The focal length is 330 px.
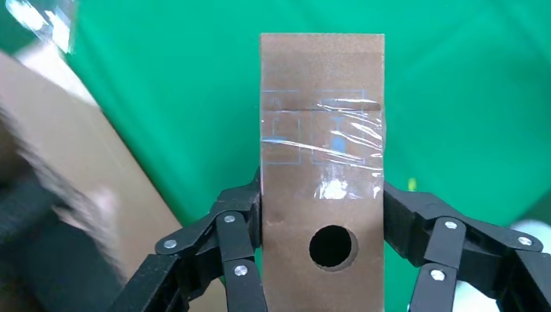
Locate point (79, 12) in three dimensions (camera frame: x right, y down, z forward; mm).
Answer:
(-232, -170, 409)

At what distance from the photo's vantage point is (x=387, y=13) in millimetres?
448

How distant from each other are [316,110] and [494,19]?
0.468m

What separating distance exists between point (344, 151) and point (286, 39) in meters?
0.055

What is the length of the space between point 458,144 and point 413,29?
17.0 cm

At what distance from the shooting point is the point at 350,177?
0.142 metres

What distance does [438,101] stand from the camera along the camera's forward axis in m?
0.447

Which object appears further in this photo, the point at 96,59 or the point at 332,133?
the point at 96,59

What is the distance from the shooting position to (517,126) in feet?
1.492

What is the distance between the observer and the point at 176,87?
41.4 centimetres

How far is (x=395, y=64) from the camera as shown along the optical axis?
0.444 metres

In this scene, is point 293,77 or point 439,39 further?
point 439,39

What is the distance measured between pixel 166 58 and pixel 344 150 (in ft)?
1.107

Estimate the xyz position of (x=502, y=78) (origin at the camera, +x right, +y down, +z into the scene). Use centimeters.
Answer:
(32.4, -11.1, 45.7)

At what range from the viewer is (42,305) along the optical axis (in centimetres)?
41.0

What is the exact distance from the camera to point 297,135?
144 millimetres

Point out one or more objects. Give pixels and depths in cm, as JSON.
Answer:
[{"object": "box", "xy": [323, 135], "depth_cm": 14.4}]
